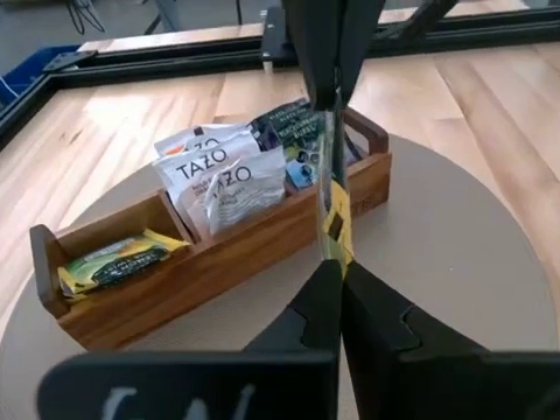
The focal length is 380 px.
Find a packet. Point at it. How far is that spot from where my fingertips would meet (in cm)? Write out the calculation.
Where the fingertips would meet: at (341, 279), depth ~ 11.0 cm
Packet: at (247, 186), depth ~ 24.2 cm
Forward = object depth - fingertip depth = 24.2 - 11.0 = 13.2 cm
Right of the fingertips ~ -4.8 cm
Down from the fingertips ~ -3.6 cm
Straight-line distance = sqrt(forward**2 + right**2 + down**2) = sqrt(13.2**2 + (-4.8)**2 + (-3.6)**2) = 14.5 cm
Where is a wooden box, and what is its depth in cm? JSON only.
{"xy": [123, 310], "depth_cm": 22.4}
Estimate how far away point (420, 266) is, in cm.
27.0
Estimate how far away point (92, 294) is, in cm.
21.4
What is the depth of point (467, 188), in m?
0.32
